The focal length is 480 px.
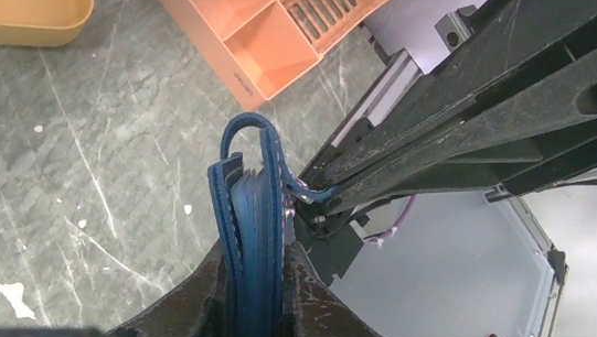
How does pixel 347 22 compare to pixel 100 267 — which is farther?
pixel 347 22

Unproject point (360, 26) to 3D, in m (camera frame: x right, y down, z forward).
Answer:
(0.100, -0.230, 0.787)

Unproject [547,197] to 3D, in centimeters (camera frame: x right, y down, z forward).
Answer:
(52.5, 6.2, 101.1)

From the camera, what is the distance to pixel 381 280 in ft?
2.12

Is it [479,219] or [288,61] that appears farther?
[479,219]

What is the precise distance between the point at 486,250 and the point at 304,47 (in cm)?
50.7

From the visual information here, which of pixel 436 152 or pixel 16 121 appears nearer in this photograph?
pixel 436 152

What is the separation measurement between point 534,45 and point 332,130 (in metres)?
0.53

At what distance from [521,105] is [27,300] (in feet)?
1.33

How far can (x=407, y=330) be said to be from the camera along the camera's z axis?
656mm

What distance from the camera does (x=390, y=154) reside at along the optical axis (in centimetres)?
14.5

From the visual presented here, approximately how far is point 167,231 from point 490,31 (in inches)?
15.86

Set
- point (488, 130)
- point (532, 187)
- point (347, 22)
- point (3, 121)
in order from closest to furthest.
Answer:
point (488, 130) → point (532, 187) → point (3, 121) → point (347, 22)

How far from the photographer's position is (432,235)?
743 millimetres

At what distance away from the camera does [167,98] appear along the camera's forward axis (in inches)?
20.36

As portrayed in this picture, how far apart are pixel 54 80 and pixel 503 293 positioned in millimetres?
764

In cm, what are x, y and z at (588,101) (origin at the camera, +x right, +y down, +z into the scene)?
(7.7, -1.8, 12.9)

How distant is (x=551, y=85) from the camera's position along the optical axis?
130 mm

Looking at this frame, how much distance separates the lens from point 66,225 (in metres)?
0.42

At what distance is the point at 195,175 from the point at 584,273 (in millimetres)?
1113

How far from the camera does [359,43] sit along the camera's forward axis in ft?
2.46

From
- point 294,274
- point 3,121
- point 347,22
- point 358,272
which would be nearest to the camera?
point 294,274

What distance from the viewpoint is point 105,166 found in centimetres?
45.6
